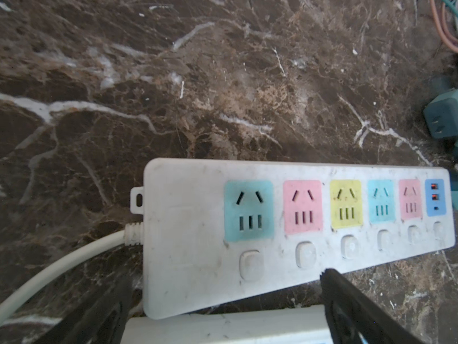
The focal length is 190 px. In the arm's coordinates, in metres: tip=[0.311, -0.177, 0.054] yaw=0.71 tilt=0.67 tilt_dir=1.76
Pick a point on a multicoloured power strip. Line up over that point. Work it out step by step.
Multicoloured power strip: pixel (248, 226)
Where the gripper would land: (213, 271)
Offset right in the picture ~ 0.022 m
Offset up in the picture ~ 0.023 m
Picture right, in the arm's axes = (cos(yaw), sin(yaw)) = (cos(0.71), sin(0.71)) = (0.758, 0.652)
Picture up, in the arm's axes = (-sin(yaw), cos(yaw)) = (-0.652, 0.758)
Move = offset right * picture right + offset up * picture up = 0.022 * (0.758, 0.652) + 0.023 * (-0.652, 0.758) = (0.002, 0.032) m
Target = tip + move = (0.311, -0.177) + (0.002, 0.032) = (0.313, -0.145) m
Length of the move = sqrt(0.002**2 + 0.032**2) = 0.032 m
Already lined up (within 0.02 m)? 0.032 >= 0.02, so no
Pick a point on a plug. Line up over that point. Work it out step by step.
Plug: pixel (448, 112)
Where the gripper would land: (213, 271)
Offset right in the picture ~ 0.289 m
Offset up in the picture ~ 0.127 m
Picture right, in the arm's axes = (cos(yaw), sin(yaw)) = (cos(0.71), sin(0.71)) = (0.758, 0.652)
Picture up, in the arm's axes = (-sin(yaw), cos(yaw)) = (-0.652, 0.758)
Move = offset right * picture right + offset up * picture up = 0.289 * (0.758, 0.652) + 0.127 * (-0.652, 0.758) = (0.136, 0.285) m
Target = tip + move = (0.311, -0.177) + (0.136, 0.285) = (0.447, 0.108) m
Length of the move = sqrt(0.136**2 + 0.285**2) = 0.316 m
Already lined up (within 0.02 m)? 0.316 >= 0.02, so no
